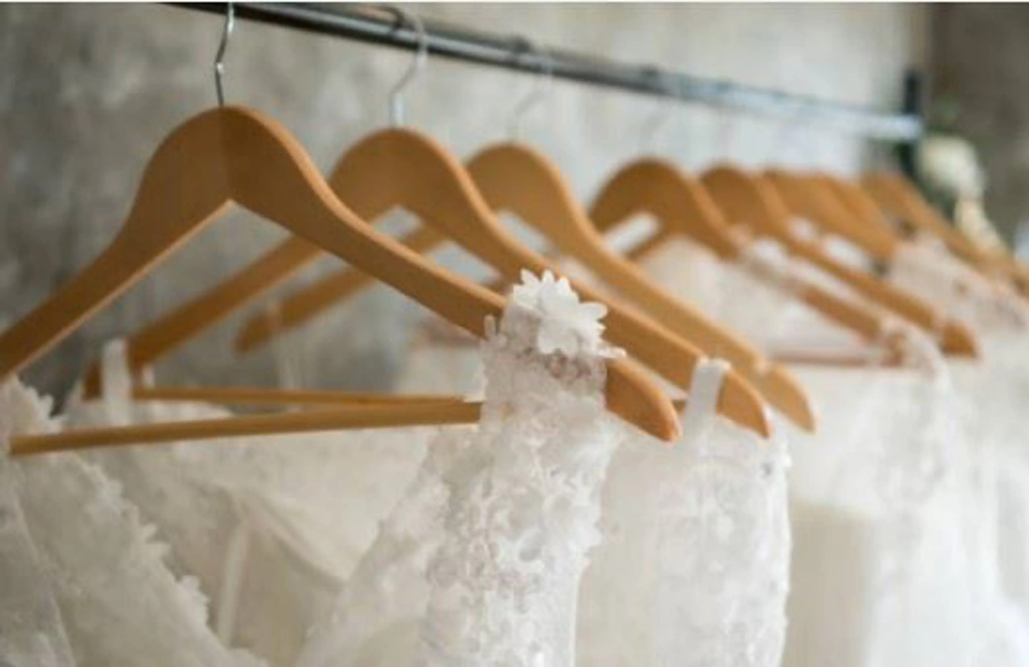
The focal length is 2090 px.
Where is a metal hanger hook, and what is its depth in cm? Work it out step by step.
Pixel: (414, 64)
Endpoints: (398, 125), (414, 13)
Size in pixels = sqrt((414 - 398)^2 + (125 - 13)^2) = 113 px
True size: about 7.3 cm
Distance from the camera = focal length * true size / size in pixels = 2090 * 7.3 / 113 = 135.0 cm
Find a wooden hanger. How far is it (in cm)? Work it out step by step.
Pixel: (463, 221)
Endpoints: (334, 185), (761, 406)
Size in pixels = sqrt((761 - 334)^2 + (406 - 185)^2) = 481 px
True size: about 28.9 cm
Distance from the camera = focal length * true size / size in pixels = 2090 * 28.9 / 481 = 125.6 cm
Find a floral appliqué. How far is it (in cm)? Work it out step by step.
Pixel: (562, 315)
Endpoints: (522, 277), (608, 356)
Size in pixels = sqrt((608 - 522)^2 + (356 - 277)^2) = 117 px
True size: about 6.0 cm
Distance from the camera = focal length * true size / size in pixels = 2090 * 6.0 / 117 = 107.2 cm
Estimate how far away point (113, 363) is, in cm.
139.0
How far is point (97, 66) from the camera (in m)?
1.48
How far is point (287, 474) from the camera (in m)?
1.37
